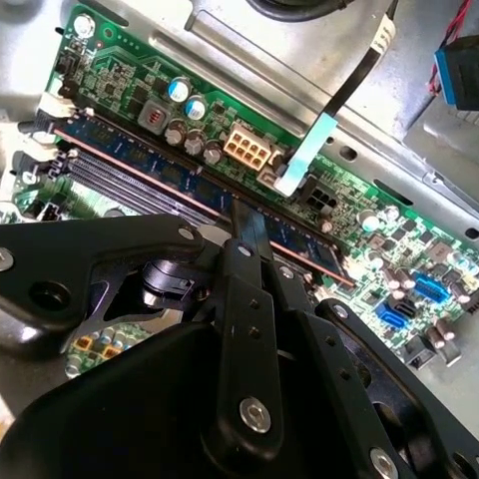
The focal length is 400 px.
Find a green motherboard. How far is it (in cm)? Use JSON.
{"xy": [108, 70], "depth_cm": 16.3}
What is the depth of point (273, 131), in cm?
17.6
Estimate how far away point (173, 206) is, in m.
0.171
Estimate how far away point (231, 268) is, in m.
0.111
